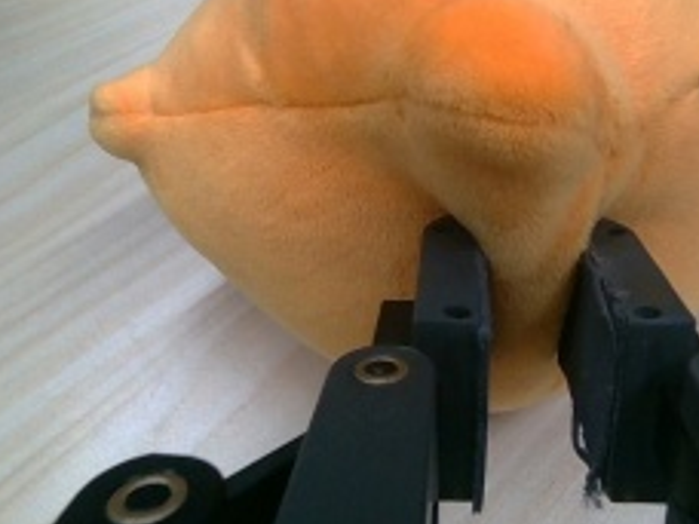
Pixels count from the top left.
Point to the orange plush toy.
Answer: (461, 99)
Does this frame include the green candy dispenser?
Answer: no
